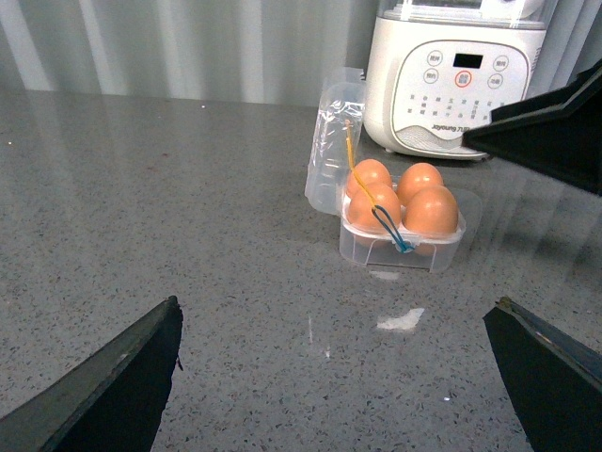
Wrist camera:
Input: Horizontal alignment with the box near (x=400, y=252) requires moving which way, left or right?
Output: Right
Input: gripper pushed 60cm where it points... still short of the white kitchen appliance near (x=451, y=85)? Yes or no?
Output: No
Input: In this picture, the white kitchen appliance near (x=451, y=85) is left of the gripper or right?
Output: Right
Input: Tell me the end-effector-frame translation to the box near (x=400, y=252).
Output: Right by 7.2cm / down by 9.6cm / forward by 17.6cm
